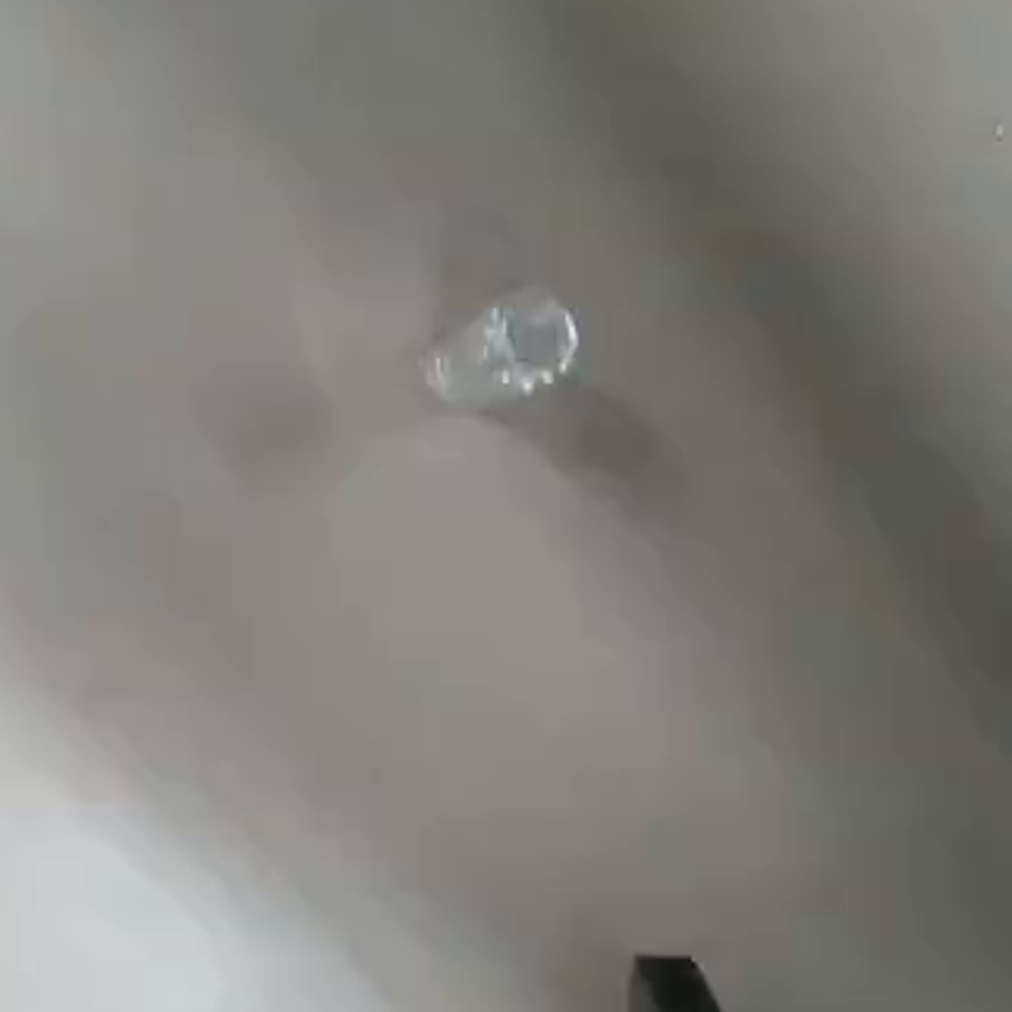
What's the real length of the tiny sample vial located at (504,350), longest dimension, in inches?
around 2.2 in
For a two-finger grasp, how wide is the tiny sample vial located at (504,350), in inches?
around 1.3 in
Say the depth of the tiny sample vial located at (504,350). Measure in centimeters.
around 40.3 cm
